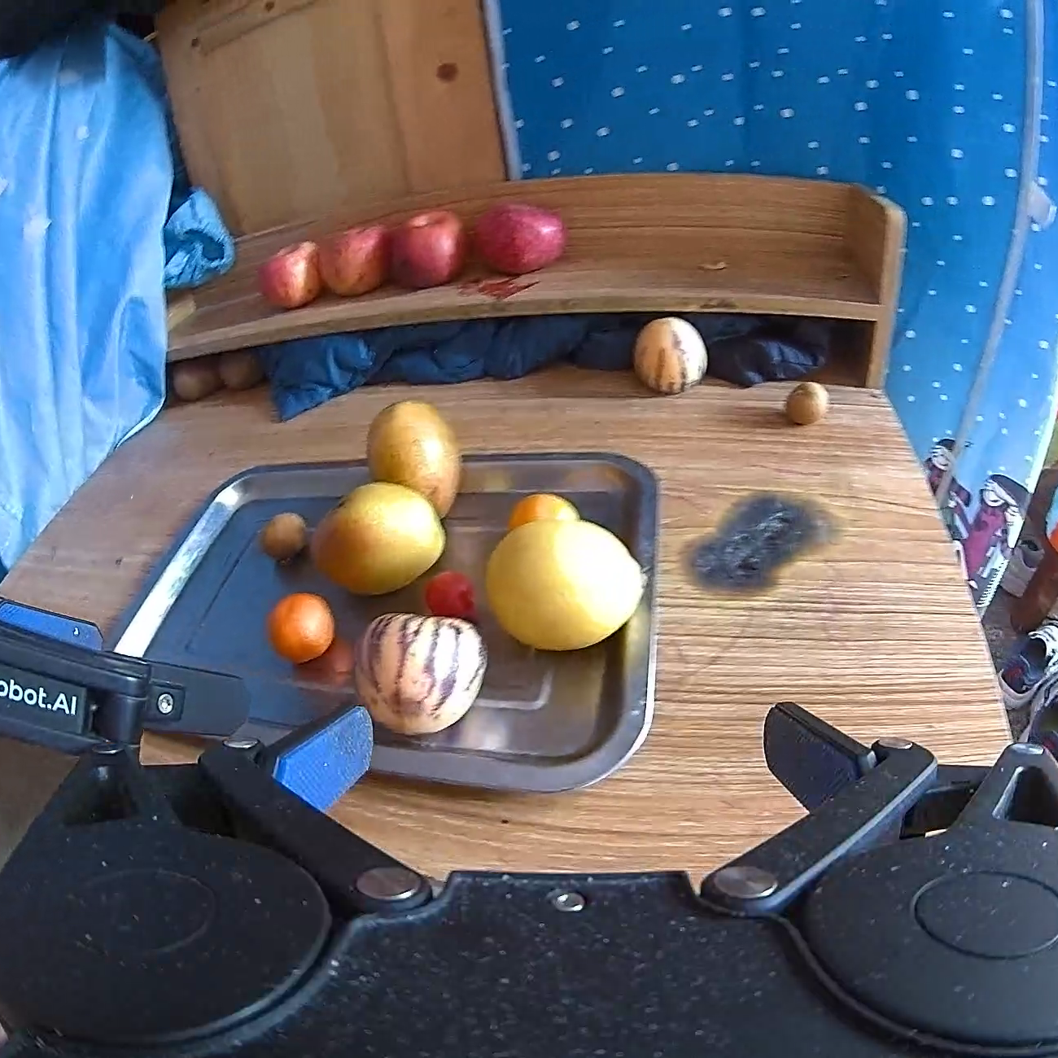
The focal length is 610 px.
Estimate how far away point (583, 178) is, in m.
0.421
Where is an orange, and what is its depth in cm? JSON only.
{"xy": [300, 622], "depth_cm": 26.4}
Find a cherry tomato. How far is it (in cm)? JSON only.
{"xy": [449, 592], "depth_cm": 27.9}
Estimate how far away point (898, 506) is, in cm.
30.7
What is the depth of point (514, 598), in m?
0.244
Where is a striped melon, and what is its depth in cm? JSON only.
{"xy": [418, 670], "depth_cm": 21.3}
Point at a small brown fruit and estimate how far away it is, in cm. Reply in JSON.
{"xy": [806, 402], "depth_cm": 35.8}
